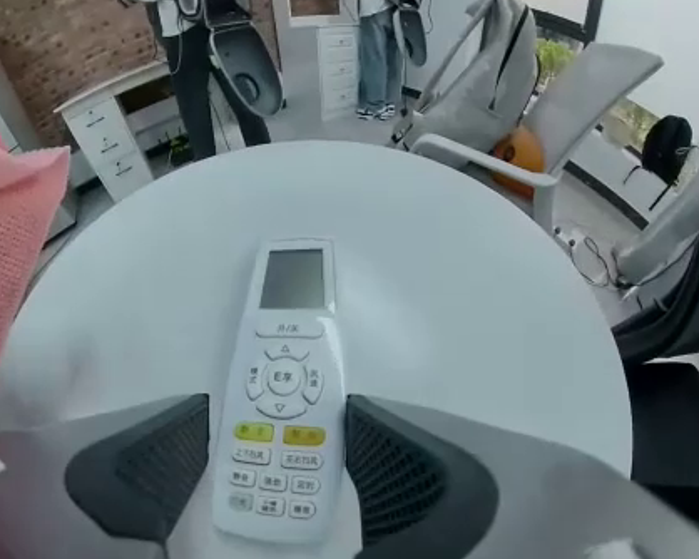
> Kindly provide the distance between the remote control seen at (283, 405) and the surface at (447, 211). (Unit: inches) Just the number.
7.3
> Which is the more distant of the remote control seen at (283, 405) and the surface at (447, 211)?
surface at (447, 211)
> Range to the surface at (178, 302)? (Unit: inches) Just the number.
5.6
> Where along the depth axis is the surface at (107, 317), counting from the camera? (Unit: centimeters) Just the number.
12.8
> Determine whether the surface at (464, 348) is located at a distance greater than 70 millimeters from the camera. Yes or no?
Yes
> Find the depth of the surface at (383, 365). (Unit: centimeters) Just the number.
13.2
